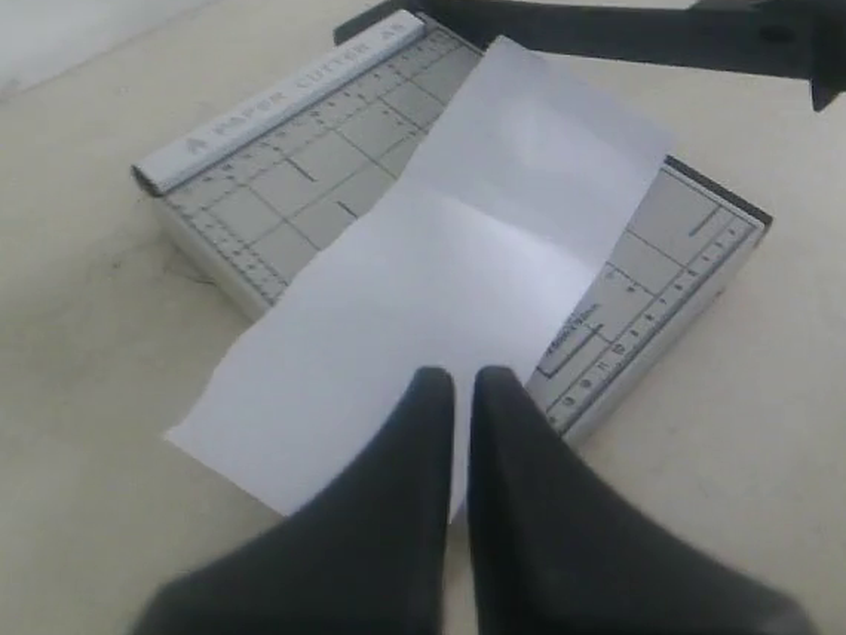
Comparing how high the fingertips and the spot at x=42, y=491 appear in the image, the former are higher.
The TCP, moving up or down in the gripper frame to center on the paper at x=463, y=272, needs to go 4.2 cm down.
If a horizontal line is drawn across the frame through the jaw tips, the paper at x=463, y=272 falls above it.
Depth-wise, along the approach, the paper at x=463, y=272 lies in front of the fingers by 17.3 cm.
